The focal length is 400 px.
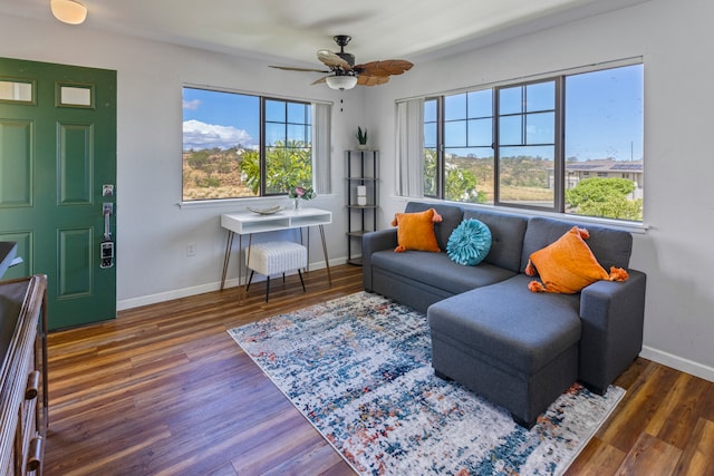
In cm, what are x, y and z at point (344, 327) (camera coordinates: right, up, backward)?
(-11, -74, -330)

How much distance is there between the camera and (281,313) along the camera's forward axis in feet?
11.9

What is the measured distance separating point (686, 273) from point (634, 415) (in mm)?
1079

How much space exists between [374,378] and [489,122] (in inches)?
109

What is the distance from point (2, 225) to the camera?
296 cm

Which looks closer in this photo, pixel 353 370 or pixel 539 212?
pixel 353 370

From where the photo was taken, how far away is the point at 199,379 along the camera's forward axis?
8.36 feet

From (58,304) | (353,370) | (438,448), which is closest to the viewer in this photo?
(438,448)

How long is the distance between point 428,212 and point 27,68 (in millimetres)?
3463

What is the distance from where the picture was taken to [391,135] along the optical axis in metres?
5.00

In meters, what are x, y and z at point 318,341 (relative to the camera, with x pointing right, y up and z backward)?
(-0.29, -0.79, -3.04)

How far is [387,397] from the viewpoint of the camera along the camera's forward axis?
7.67 feet

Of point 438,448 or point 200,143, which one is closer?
point 438,448

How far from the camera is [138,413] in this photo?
7.23 ft

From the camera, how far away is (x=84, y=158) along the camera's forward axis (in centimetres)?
323

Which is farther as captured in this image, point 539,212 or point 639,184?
point 539,212

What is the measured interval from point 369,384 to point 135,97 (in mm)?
3213

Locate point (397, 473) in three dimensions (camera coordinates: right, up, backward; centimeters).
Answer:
(18, -104, -177)

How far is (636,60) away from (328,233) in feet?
11.5

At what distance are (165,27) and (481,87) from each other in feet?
9.41

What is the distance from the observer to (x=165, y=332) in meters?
3.23

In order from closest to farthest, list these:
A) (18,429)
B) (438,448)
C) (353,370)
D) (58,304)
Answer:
(18,429)
(438,448)
(353,370)
(58,304)

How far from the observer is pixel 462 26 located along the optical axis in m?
3.32
